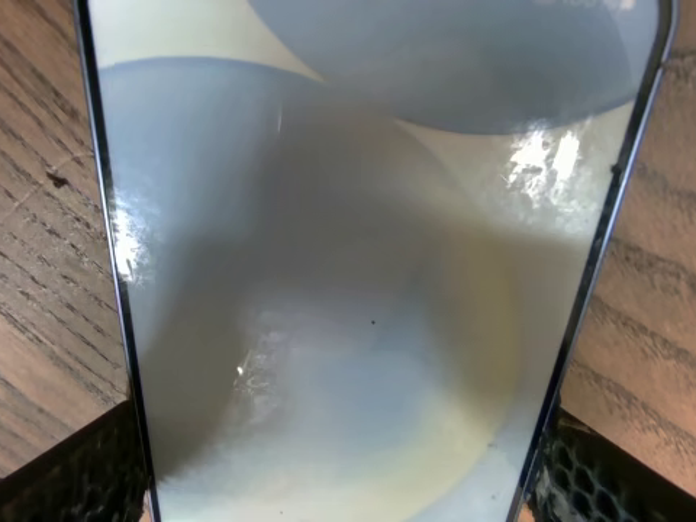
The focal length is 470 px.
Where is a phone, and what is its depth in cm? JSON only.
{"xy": [364, 152], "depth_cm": 6.7}
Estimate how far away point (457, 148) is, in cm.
6.6
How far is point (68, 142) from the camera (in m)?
0.075
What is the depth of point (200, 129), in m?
0.067
